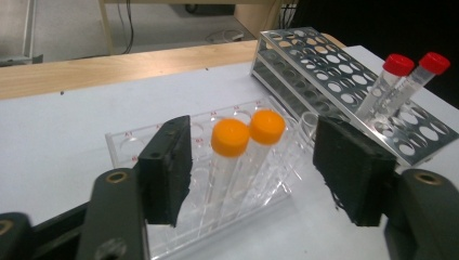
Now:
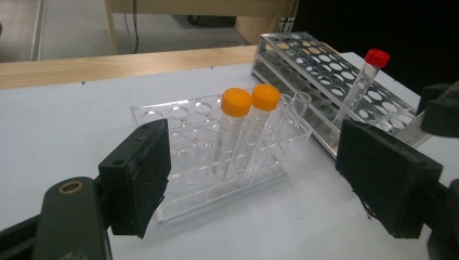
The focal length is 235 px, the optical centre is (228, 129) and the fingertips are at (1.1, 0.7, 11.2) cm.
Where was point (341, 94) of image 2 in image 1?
[352, 102]
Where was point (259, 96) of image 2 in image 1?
[258, 128]
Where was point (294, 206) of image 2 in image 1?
[301, 236]
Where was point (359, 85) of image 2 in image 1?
[376, 92]
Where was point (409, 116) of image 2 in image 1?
[432, 128]
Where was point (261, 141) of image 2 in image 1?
[263, 166]
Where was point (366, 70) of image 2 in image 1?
[386, 78]
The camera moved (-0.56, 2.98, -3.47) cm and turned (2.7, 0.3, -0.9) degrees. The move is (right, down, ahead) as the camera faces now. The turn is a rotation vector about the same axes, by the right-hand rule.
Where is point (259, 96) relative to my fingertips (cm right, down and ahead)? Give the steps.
Match in image 1: (258, 128)
Lens distortion: small
Without the rotation = (258, 128) rotated by (-2.7, -0.3, 0.9) degrees = (257, 140)
Shift in y = 140 - 96 = 44 px
Pixels from centre = 140 - 129 = 11 px
Depth = (focal length · move down - pixels from centre · move ahead) / shift = (235 · 2.98 - 11 · (-3.47)) / 44 = (700.3 - (-38.17)) / 44 = 738.47 / 44 = 16.8 cm
Right of the camera = (x - centre x) · depth / focal length = (259 - 228) · 16.8 / 235 = 2.2 cm
Down from the camera = (y - centre y) · depth / focal length = (96 - 129) · 16.8 / 235 = -2.4 cm
Offset = (right, down, depth) - fingertips = (2.2, -2.4, 16.8) - (1.1, 0.7, 11.2) = (1.1, -3.1, 5.6) cm
Is that point where the fingertips would close? no
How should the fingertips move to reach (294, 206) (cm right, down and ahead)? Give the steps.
Match in image 1: (301, 236)
Lens distortion: small
Without the rotation = (301, 236) rotated by (-2.7, -0.3, 0.9) degrees = (300, 251)
Shift in y = 251 - 206 = 45 px
Pixels from centre = 251 - 129 = 122 px
Depth = (focal length · move down - pixels from centre · move ahead) / shift = (235 · 2.98 - 122 · (-3.47)) / 45 = (700.3 - (-423.34)) / 45 = 1123.64 / 45 = 25.0 cm
Right of the camera = (x - centre x) · depth / focal length = (294 - 228) · 25.0 / 235 = 7.0 cm
Down from the camera = (y - centre y) · depth / focal length = (206 - 129) · 25.0 / 235 = 8.2 cm
Offset = (right, down, depth) - fingertips = (7.0, 8.2, 25.0) - (1.1, 0.7, 11.2) = (5.9, 7.5, 13.8) cm
Is that point where the fingertips would close? no
